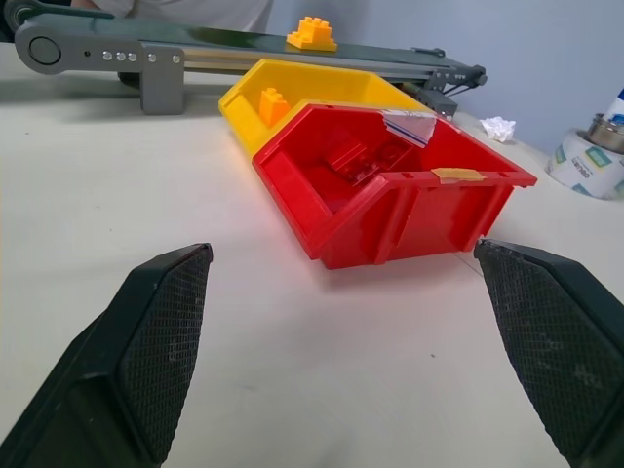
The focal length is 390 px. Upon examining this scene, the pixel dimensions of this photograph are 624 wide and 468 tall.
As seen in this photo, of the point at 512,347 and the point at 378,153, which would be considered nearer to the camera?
the point at 512,347

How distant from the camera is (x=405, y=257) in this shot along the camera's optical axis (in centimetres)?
29.3

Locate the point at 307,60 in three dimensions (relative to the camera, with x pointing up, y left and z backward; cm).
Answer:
(21.9, 0.2, -48.5)

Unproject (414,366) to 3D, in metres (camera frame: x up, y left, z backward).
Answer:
(-0.073, -0.058, -0.211)

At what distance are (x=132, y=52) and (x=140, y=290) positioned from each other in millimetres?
354

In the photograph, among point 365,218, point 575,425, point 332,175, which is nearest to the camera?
point 575,425

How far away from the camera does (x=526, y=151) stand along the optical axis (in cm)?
60.5

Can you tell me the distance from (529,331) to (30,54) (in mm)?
401

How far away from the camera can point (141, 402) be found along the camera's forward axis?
63mm

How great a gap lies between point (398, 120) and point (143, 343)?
1.034 feet

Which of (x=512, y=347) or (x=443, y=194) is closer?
(x=512, y=347)

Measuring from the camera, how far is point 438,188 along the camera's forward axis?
0.250 m

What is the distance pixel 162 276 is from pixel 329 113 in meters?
0.256

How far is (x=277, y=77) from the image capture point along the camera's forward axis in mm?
389

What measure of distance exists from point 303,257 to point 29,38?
284mm

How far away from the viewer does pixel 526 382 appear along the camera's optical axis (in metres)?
0.080

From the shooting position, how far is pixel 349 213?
22.8 centimetres

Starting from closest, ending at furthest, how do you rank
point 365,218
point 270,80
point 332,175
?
1. point 365,218
2. point 332,175
3. point 270,80

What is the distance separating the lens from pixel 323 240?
9.05 inches

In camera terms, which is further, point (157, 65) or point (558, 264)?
point (157, 65)

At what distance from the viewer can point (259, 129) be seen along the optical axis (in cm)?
33.1

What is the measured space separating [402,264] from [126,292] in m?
0.240

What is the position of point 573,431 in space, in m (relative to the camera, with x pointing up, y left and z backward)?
(-0.035, -0.046, -0.067)
